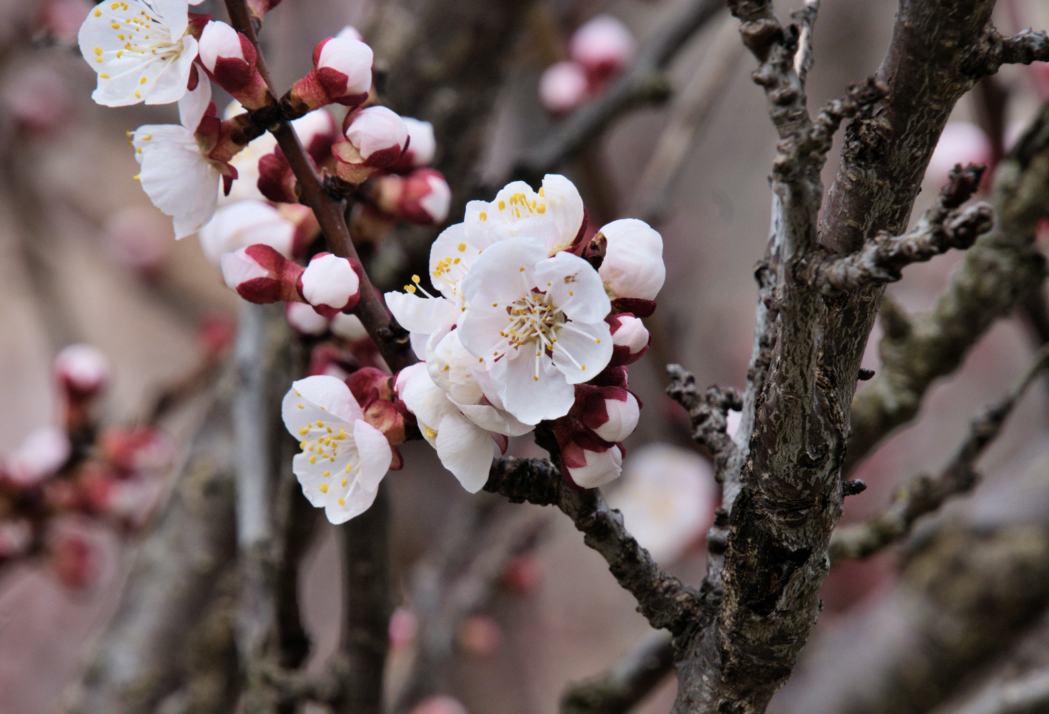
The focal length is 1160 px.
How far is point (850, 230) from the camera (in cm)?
14.3
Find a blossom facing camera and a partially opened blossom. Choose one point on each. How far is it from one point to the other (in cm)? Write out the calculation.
Blossom facing camera: at (534, 324), depth ≈ 15.5 cm
Partially opened blossom: at (335, 447), depth ≈ 17.4 cm
Difference in the image plane ≈ 3.5 cm
Depth difference = 17.4 − 15.5 = 1.9 cm
Total distance = √(difference in the image plane² + depth difference²) = √(3.5² + 1.9²) = 4.0 cm
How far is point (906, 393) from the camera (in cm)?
26.2
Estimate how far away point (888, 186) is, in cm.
14.4
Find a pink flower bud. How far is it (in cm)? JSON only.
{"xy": [333, 76], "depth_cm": 16.6}
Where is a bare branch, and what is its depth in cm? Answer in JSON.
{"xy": [600, 539], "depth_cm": 16.7}
